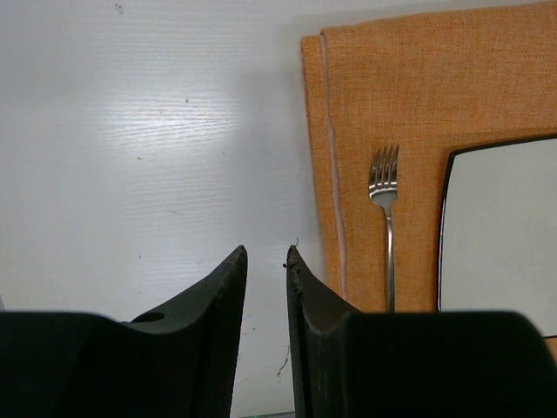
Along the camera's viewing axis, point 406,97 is 0.284m out.
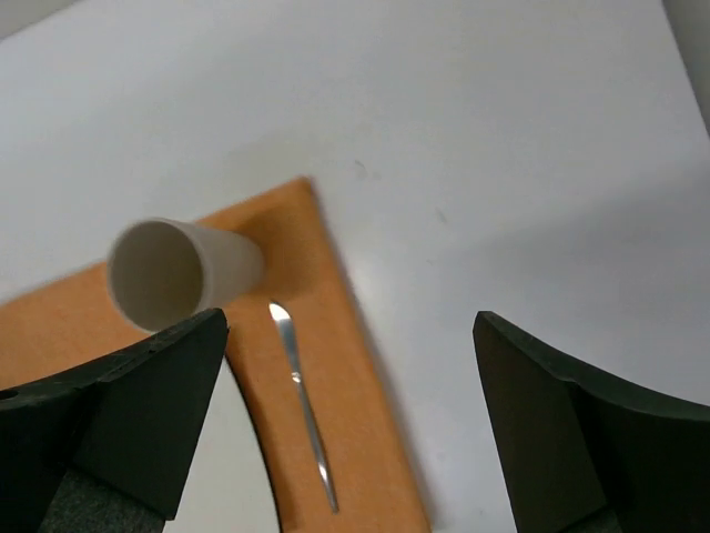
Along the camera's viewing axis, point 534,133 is 0.386m out.
